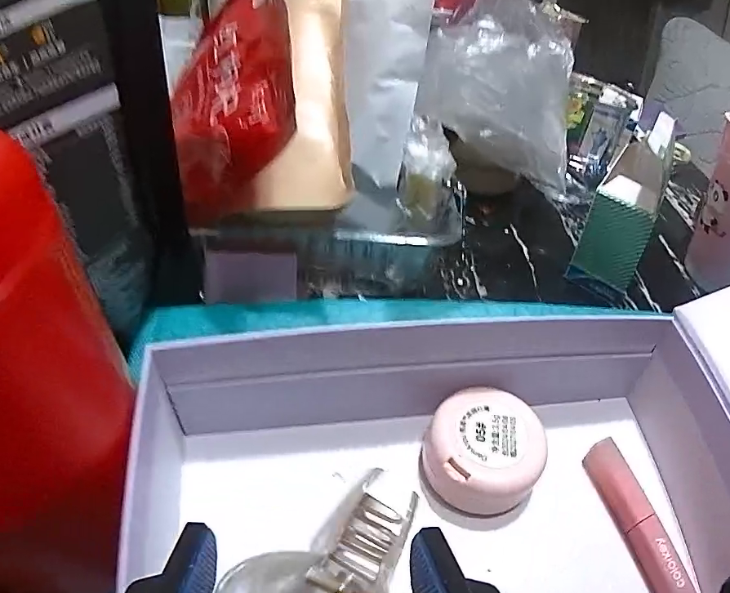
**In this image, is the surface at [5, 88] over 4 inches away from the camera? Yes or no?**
Yes

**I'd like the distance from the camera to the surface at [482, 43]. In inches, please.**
9.9 inches

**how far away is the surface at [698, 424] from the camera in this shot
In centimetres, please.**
17.7 centimetres

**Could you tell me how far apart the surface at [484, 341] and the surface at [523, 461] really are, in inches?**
1.9 inches

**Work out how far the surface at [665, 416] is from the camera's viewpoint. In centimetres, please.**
19.9 centimetres

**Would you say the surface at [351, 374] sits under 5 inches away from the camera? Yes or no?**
No

